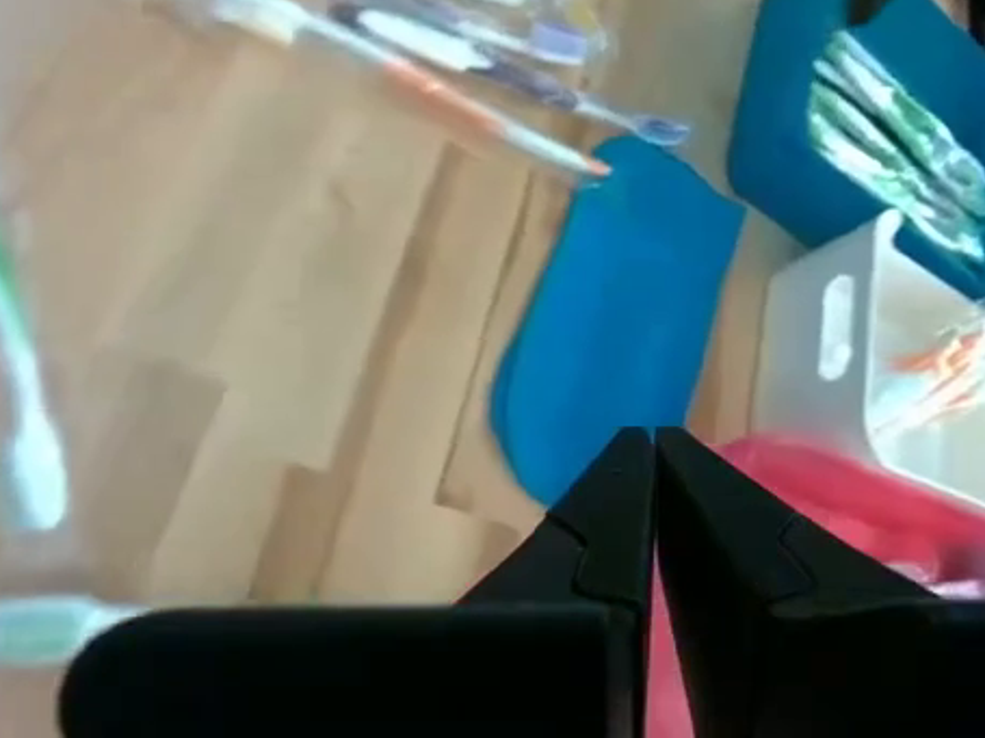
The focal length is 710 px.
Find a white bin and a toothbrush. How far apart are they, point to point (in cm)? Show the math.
White bin: at (860, 308), depth ~ 34.3 cm
Toothbrush: at (438, 46), depth ~ 31.6 cm
Offset across the image ~ 23.1 cm
Depth offset = 34.3 - 31.6 = 2.7 cm
Straight-line distance = sqrt(offset across the image**2 + depth offset**2) = sqrt(23.1**2 + 2.7**2) = 23.3 cm
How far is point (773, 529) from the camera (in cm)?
7.2
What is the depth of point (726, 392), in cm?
38.4
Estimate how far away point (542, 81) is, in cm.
34.7
